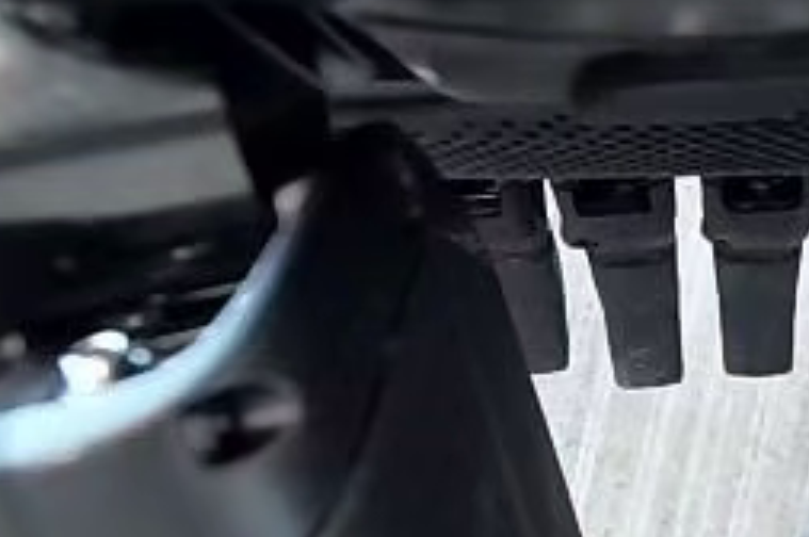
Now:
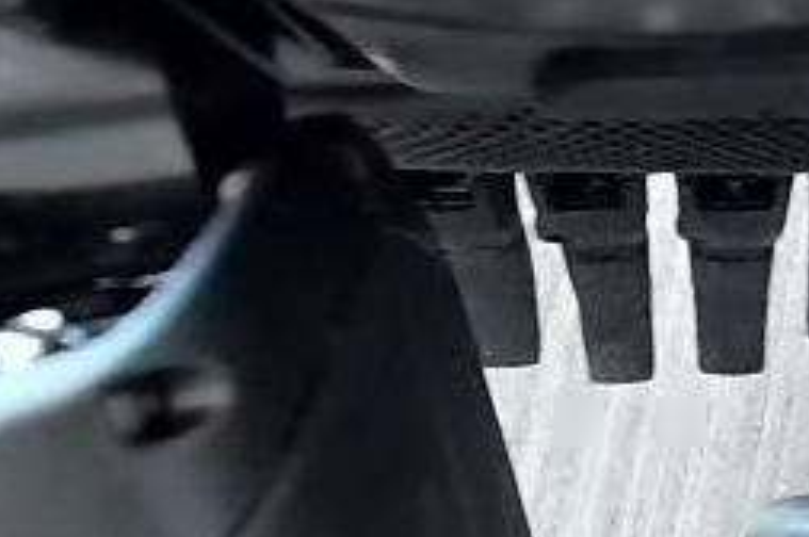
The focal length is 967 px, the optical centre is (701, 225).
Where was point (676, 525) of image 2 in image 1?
[726, 529]
